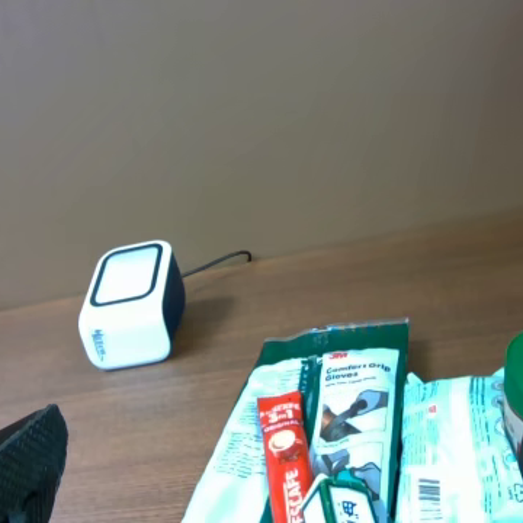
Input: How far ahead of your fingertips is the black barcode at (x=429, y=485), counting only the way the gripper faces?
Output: 113 millimeters.
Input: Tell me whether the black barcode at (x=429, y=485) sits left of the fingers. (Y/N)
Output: N.
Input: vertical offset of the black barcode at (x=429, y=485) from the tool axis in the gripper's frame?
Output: Down by 151 millimeters.
